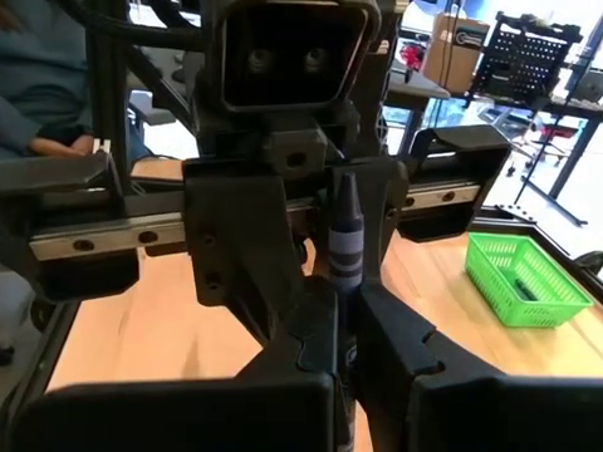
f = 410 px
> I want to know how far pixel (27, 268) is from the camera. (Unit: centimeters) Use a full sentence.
From the viewpoint of this photo, pixel (27, 268) is 13.6 cm away.
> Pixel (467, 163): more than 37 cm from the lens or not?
Nope
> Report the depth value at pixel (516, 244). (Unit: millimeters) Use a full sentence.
Pixel (516, 244) appears at a camera distance of 628 mm.
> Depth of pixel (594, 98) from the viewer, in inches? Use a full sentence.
Relative to the camera, pixel (594, 98) sits at a depth of 108.0 in.
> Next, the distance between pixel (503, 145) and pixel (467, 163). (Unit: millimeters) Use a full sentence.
Pixel (503, 145) and pixel (467, 163) are 21 mm apart.
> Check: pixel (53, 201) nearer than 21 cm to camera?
Yep
